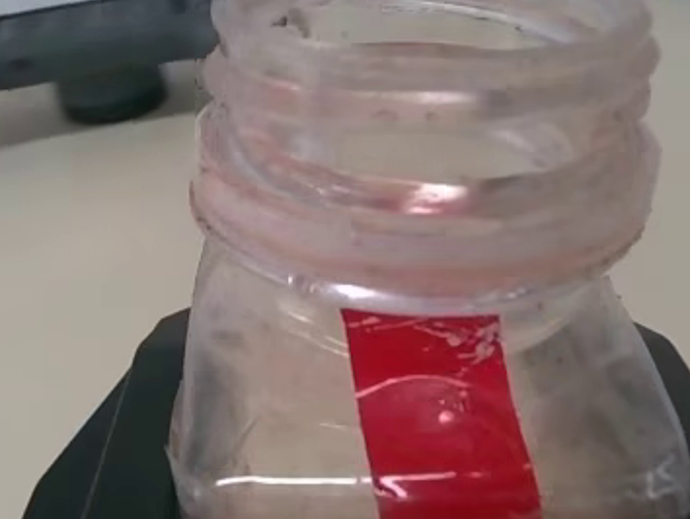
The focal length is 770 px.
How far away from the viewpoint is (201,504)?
6.1 cm

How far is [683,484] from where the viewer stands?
0.210 feet

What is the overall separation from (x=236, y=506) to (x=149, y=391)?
1.7cm

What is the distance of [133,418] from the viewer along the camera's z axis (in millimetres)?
69

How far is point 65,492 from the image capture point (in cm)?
6.5

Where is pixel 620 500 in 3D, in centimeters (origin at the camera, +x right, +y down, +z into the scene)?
(2.1, 1.9, 6.0)

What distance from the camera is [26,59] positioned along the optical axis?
1.251ft

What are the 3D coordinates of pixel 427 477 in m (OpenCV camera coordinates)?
(0.006, 0.017, 0.059)

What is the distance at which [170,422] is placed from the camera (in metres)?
0.07

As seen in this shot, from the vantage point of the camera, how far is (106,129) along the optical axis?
0.42 m

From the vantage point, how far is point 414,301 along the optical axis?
65 millimetres

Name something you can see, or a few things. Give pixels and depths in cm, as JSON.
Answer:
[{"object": "red label strip", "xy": [445, 500], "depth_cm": 5.8}]
